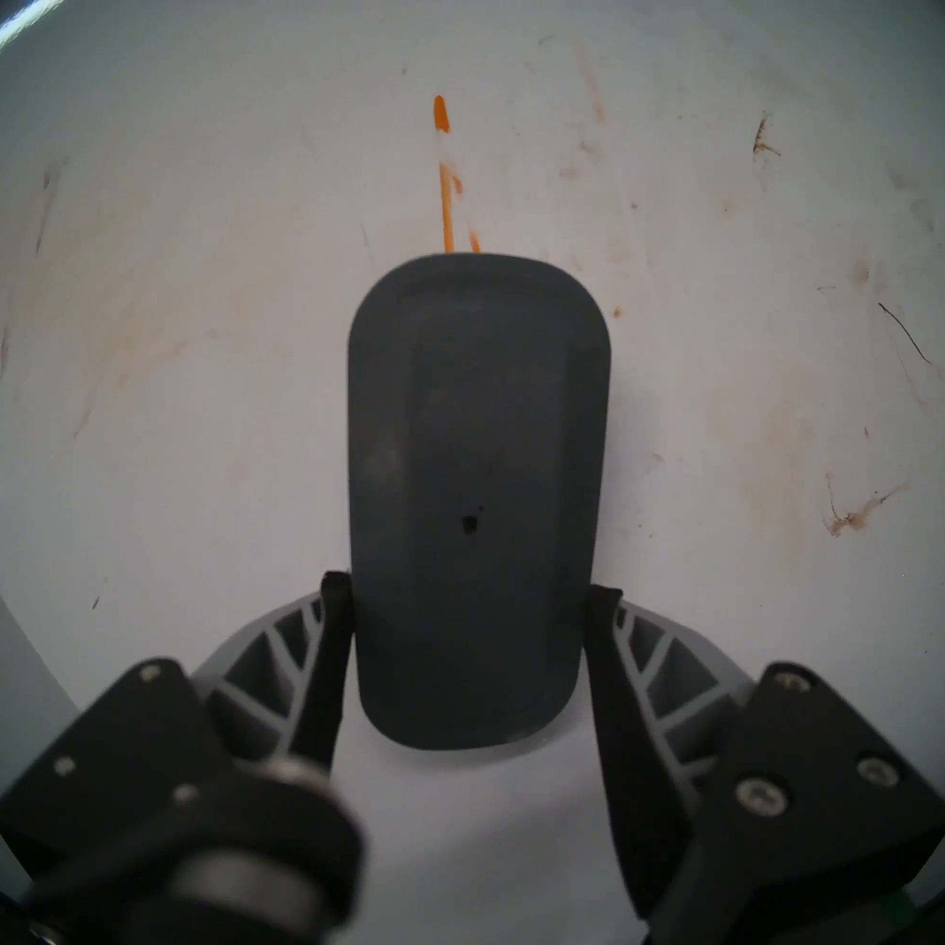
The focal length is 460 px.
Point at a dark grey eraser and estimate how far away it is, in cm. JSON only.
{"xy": [474, 475], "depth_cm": 10.0}
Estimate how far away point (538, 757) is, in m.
0.155
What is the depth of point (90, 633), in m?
0.121
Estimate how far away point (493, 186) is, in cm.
11.0
